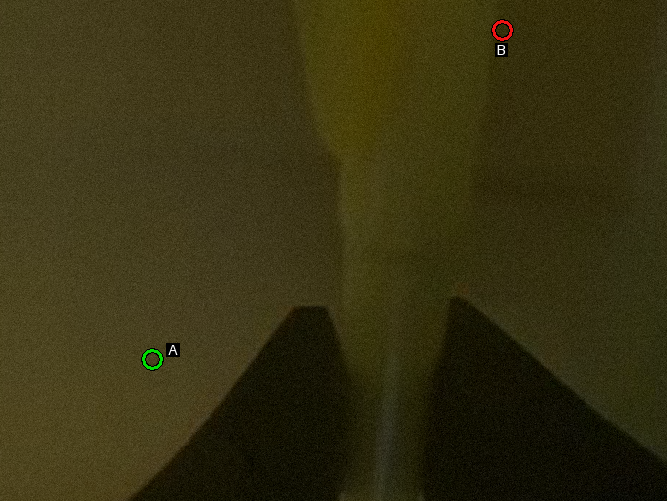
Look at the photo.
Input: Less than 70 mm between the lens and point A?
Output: no
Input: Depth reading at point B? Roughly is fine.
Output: From where the picture was taken, point B is about 105 mm away.
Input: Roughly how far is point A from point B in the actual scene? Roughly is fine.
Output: Going straight from point A to point B covers 66 mm.
